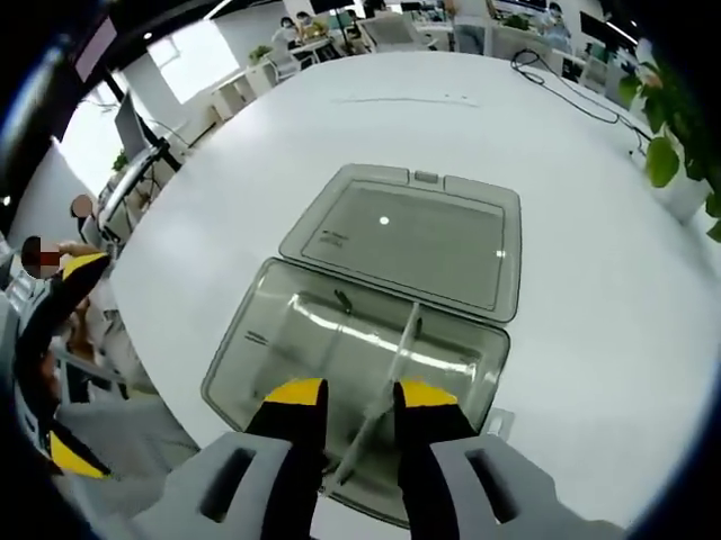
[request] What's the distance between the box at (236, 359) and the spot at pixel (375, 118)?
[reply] Estimated: 36.1 centimeters.
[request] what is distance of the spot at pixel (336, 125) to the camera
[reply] Somewhere near 32.4 centimeters.
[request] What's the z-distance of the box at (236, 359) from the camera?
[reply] Its depth is about 14.3 centimeters.
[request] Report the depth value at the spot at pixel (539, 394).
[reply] The depth is 11.1 centimeters.
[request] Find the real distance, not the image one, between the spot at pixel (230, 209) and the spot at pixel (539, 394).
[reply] roughly 38.5 centimeters
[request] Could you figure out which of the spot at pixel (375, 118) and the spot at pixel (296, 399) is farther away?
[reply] That would be the spot at pixel (375, 118).
